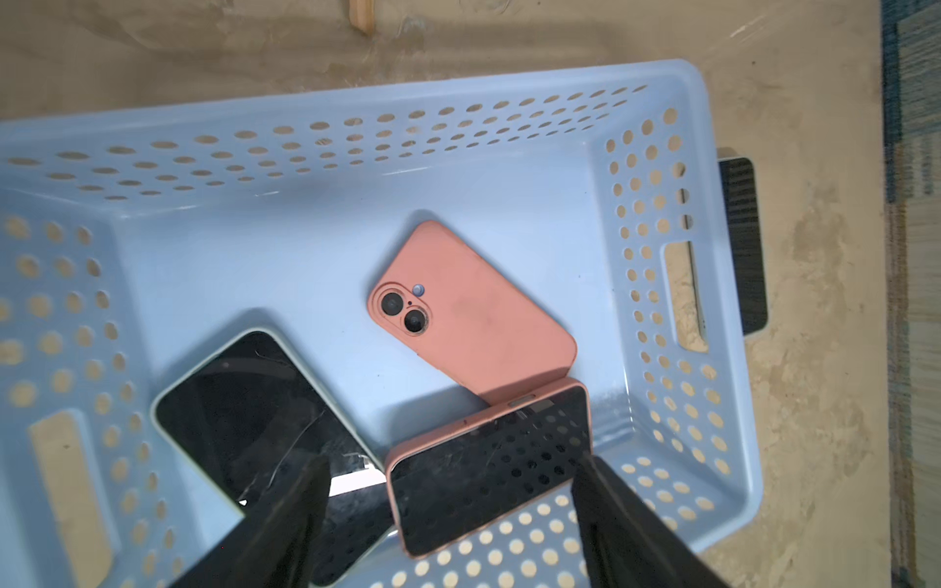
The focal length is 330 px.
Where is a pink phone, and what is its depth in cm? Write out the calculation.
Position in the image: (442, 301)
Edge pixels: (392, 261), (550, 381)
Size in the image = sqrt((550 - 392)**2 + (381 - 261)**2) = 198 px
True size ~ 13.5 cm
Depth = focal length * true size / size in the image = 330 * 13.5 / 198 = 22.5 cm
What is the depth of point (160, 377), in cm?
18.1
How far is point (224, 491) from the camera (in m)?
0.181
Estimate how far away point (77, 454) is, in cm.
17.5
